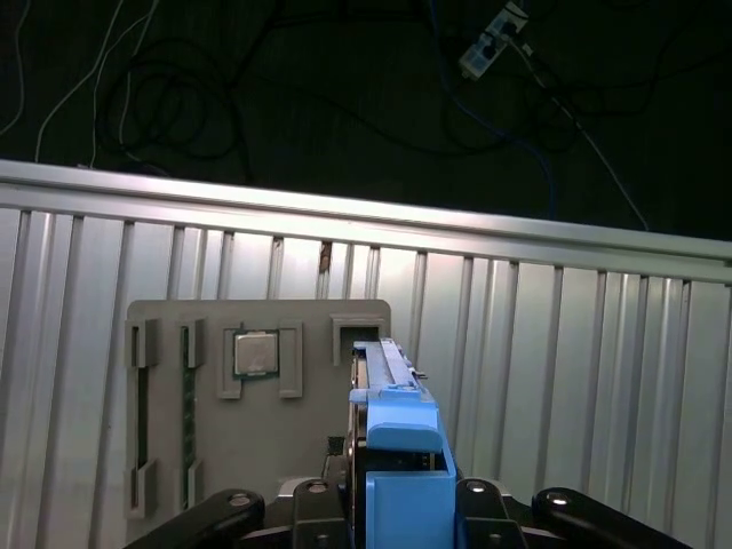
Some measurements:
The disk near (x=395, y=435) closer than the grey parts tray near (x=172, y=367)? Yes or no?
Yes.
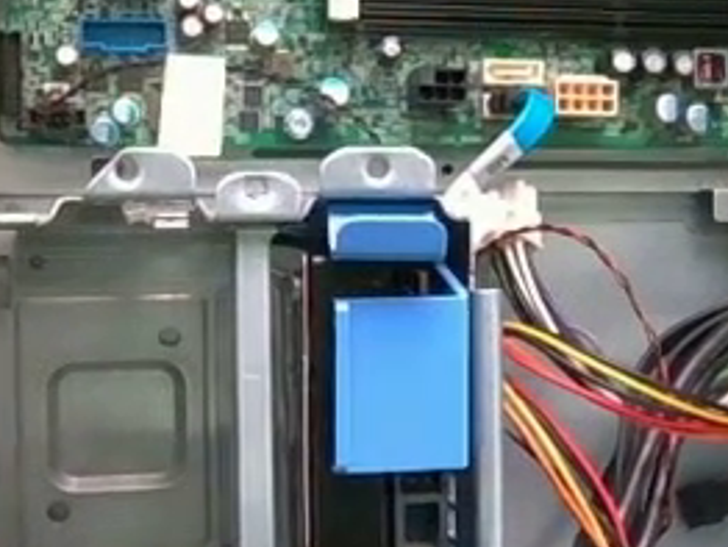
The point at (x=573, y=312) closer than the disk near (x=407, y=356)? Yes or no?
No.
